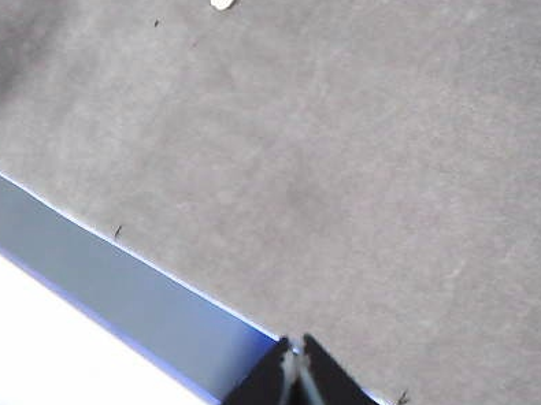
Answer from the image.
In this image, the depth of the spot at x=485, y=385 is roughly 299 mm.
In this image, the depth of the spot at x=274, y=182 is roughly 383 mm.
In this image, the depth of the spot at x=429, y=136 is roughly 351 mm.
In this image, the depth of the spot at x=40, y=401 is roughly 403 mm.
